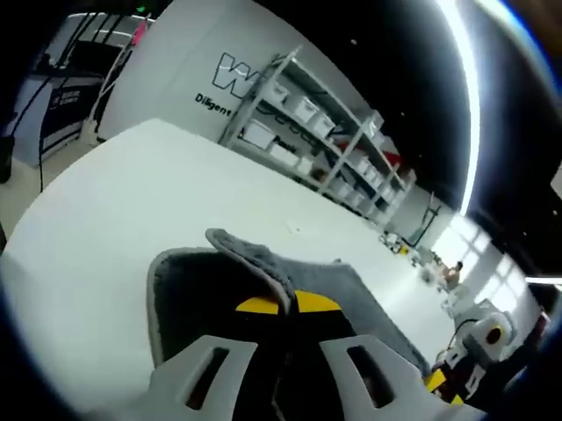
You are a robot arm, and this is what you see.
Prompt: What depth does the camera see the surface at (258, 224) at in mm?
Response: 352 millimetres

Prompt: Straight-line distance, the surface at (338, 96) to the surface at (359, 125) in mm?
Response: 800 millimetres

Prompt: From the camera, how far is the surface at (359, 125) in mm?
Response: 2330 millimetres

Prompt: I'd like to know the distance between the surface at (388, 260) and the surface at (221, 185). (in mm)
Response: 779 millimetres

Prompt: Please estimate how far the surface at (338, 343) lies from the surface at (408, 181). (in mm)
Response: 5766 millimetres

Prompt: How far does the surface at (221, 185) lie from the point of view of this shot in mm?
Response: 411 millimetres

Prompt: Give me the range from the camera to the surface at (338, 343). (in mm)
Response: 61 millimetres

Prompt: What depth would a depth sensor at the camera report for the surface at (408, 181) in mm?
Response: 4486 millimetres

